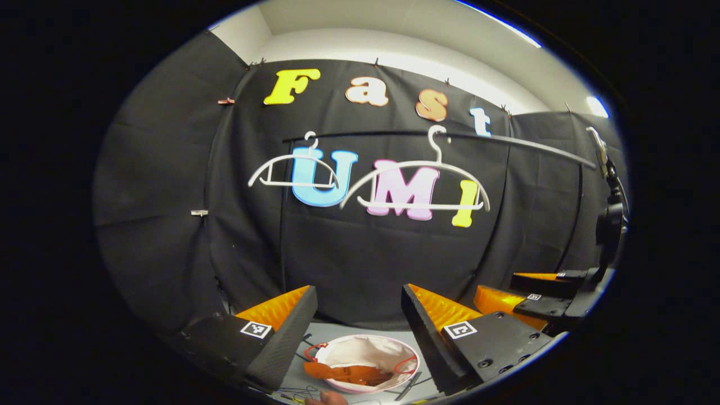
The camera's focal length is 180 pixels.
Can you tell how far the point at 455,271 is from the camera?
Somewhere near 95.5 centimetres.

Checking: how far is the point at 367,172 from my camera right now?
I'd estimate 86.1 centimetres.

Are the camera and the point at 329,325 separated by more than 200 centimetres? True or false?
False.

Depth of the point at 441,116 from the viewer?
Around 86.4 centimetres.

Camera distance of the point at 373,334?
The camera is 96.1 centimetres from the point at 373,334.

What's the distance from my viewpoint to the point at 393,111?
That's 84.9 centimetres.

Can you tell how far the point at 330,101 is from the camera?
I'd estimate 80.1 centimetres.

